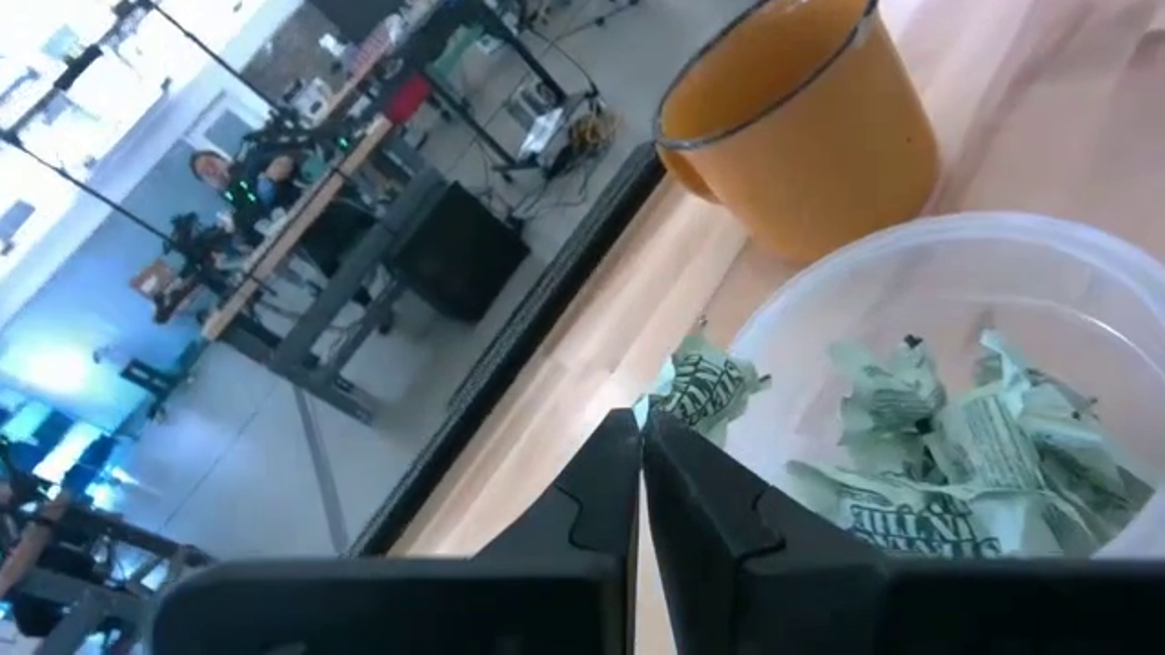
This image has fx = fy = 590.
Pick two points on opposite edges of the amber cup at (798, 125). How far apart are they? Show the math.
Physical size ~ 12.8 cm
Opposite edges: (677, 179), (907, 78)
Size in the image = sqrt((907 - 677)**2 + (179 - 78)**2) = 251 px
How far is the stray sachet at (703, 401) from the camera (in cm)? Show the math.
Physical size ~ 1.9 cm
Opposite edges: (661, 372), (730, 419)
Size in the image = sqrt((730 - 661)**2 + (419 - 372)**2) = 83 px
Distance = focal length * physical size / size in the image = 590 * 1.9 / 83 = 13.5 cm
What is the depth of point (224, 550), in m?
3.240
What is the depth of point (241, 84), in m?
3.193
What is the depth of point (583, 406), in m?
0.361
